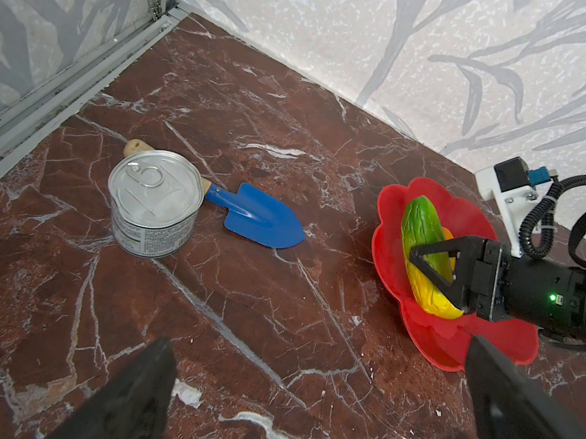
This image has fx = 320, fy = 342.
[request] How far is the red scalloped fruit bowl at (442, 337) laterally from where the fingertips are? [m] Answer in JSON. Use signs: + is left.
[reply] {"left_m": -0.156}
